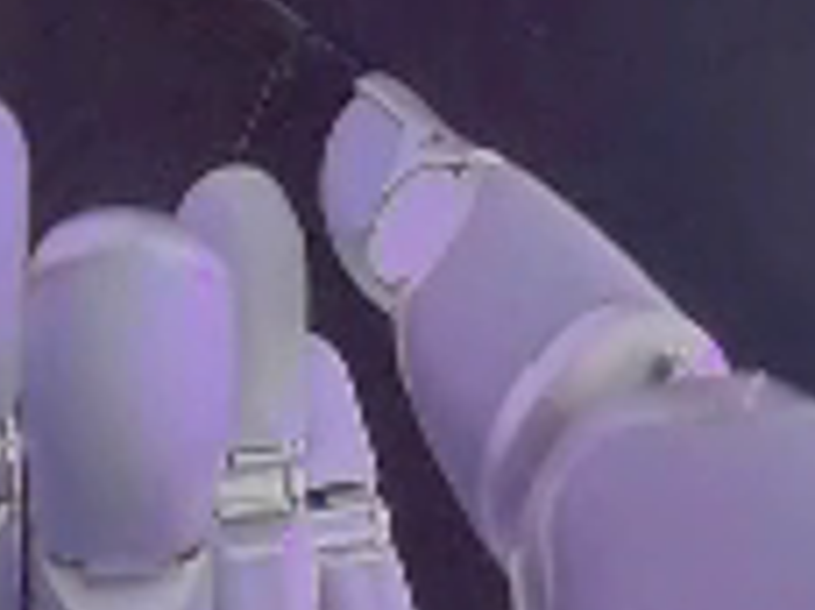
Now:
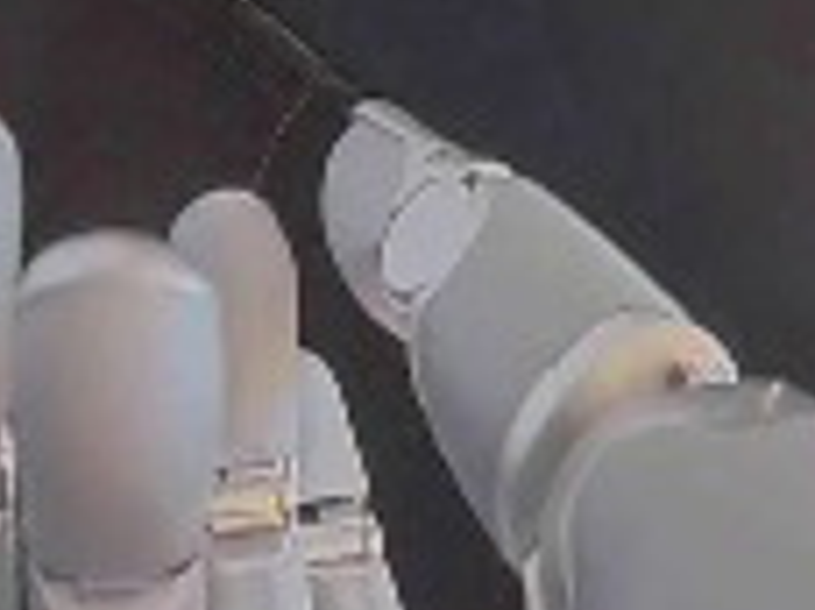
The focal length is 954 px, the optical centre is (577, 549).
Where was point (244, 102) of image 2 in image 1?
[227, 68]
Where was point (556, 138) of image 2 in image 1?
[541, 98]
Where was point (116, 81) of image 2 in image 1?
[102, 55]
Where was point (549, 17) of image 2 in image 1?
out of view
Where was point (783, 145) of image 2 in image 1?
[765, 82]
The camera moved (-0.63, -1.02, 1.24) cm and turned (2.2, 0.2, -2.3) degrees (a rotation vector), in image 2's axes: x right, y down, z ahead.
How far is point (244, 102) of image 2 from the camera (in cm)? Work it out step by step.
In image 1: (227, 68)
Lens distortion: too large to triangulate
Estimated depth ≈ 80.1 cm
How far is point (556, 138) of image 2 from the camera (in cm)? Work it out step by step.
In image 1: (541, 98)
Lens distortion: too large to triangulate
Estimated depth ≈ 95.6 cm
